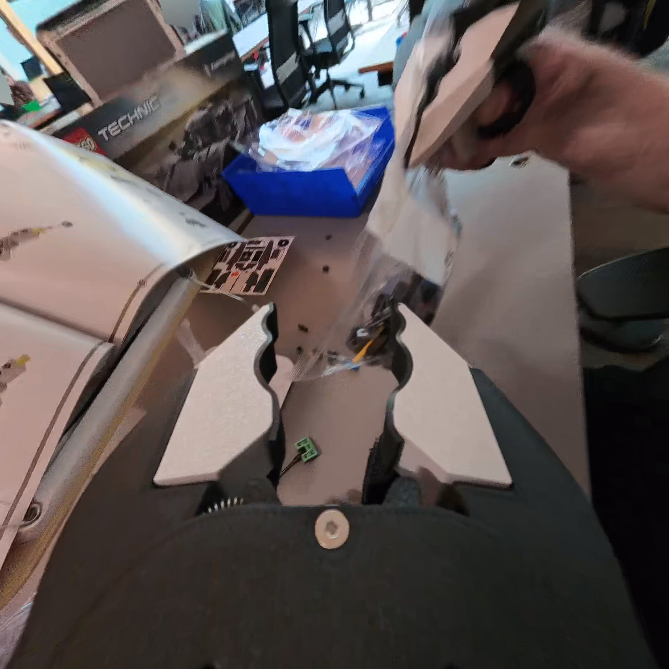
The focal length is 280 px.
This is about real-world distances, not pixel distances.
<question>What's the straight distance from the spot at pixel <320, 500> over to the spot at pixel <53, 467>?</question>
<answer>8.3 inches</answer>
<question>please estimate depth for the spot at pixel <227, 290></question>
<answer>20.2 inches</answer>
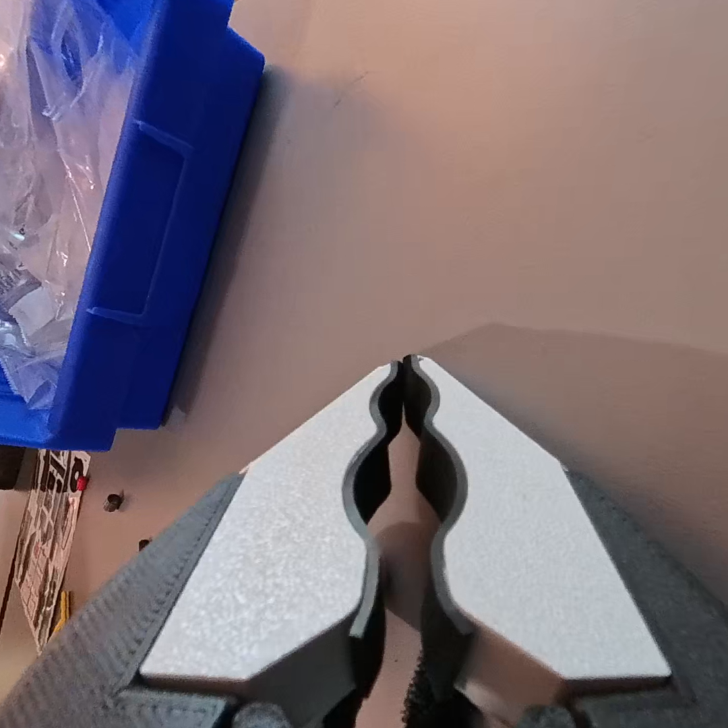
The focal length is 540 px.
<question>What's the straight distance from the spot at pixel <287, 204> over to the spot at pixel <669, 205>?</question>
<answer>6.2 inches</answer>
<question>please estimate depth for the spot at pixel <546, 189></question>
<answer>5.2 inches</answer>
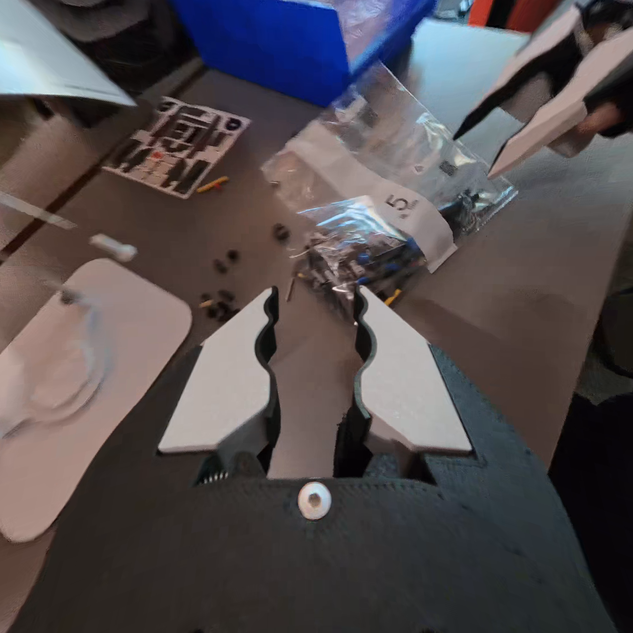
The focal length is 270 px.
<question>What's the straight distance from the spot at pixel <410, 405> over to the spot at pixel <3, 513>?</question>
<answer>13.7 inches</answer>
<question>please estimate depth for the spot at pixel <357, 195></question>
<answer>10.3 inches</answer>
